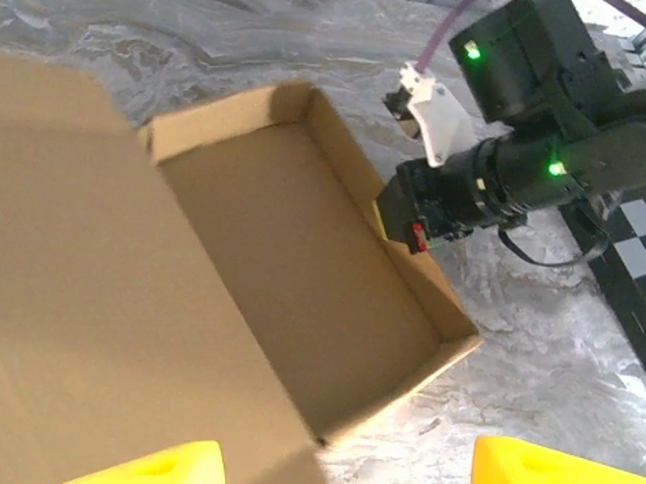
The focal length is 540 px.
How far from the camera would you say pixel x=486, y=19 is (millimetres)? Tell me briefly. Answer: Seen from the camera, pixel x=486, y=19 lies at a depth of 312 millimetres.
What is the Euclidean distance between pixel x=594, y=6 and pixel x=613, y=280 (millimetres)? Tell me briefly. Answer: The distance separating pixel x=594, y=6 and pixel x=613, y=280 is roughly 447 millimetres.
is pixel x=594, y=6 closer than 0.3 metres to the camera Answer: No.
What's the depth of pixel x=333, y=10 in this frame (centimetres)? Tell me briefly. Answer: The camera sees pixel x=333, y=10 at a depth of 63.0 centimetres.
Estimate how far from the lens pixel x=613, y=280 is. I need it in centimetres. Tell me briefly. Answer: From where the picture was taken, pixel x=613, y=280 is about 55.0 centimetres away.
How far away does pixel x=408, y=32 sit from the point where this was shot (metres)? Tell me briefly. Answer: Pixel x=408, y=32 appears at a camera distance of 0.654 metres.
